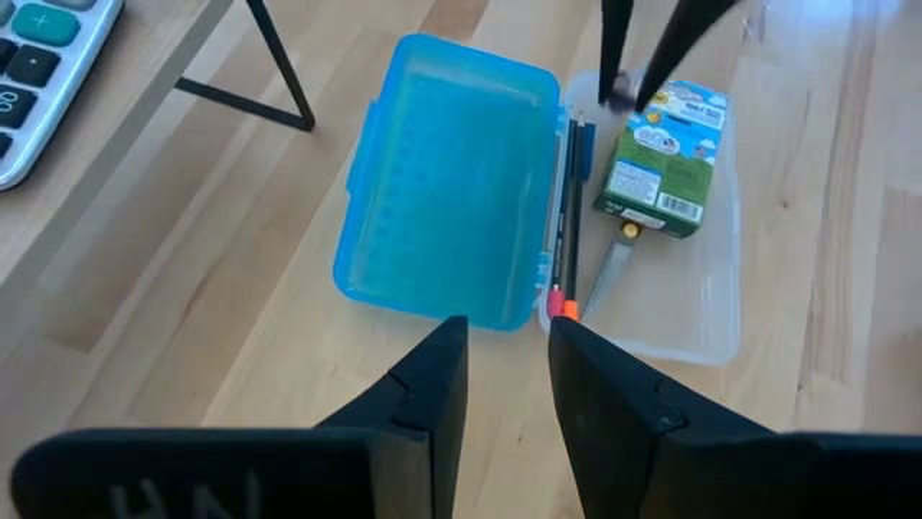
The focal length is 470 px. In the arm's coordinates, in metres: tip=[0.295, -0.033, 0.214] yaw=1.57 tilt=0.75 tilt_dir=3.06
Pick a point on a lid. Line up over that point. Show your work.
Lid: at (450, 182)
Where the gripper would land: (456, 420)
Offset right in the picture ~ -0.007 m
Offset up in the picture ~ 0.173 m
Picture right, in the arm's axes = (cos(yaw), sin(yaw)) = (cos(1.57), sin(1.57)) = (0.001, 1.000)
Picture up, in the arm's axes = (-sin(yaw), cos(yaw)) = (-1.000, 0.001)
Move = offset right * picture right + offset up * picture up = -0.007 * (0.001, 1.000) + 0.173 * (-1.000, 0.001) = (-0.173, -0.007) m
Goal = tip + move = (0.295, -0.033) + (-0.173, -0.007) = (0.122, -0.040) m
Distance to move = sqrt((-0.173)**2 + (-0.007)**2) = 0.173 m
Already lined up (within 0.02 m)? 0.173 >= 0.02, so no
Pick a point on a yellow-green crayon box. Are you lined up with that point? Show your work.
Yellow-green crayon box: at (664, 156)
Where the gripper would land: (456, 420)
Offset right in the picture ~ 0.148 m
Offset up in the picture ~ 0.179 m
Picture right, in the arm's axes = (cos(yaw), sin(yaw)) = (cos(1.57), sin(1.57)) = (0.001, 1.000)
Picture up, in the arm's axes = (-sin(yaw), cos(yaw)) = (-1.000, 0.001)
Move = offset right * picture right + offset up * picture up = 0.148 * (0.001, 1.000) + 0.179 * (-1.000, 0.001) = (-0.179, 0.148) m
Goal = tip + move = (0.295, -0.033) + (-0.179, 0.148) = (0.116, 0.115) m
Distance to move = sqrt((-0.179)**2 + 0.148**2) = 0.232 m
Lined up (within 0.02 m)? 0.232 >= 0.02, so no
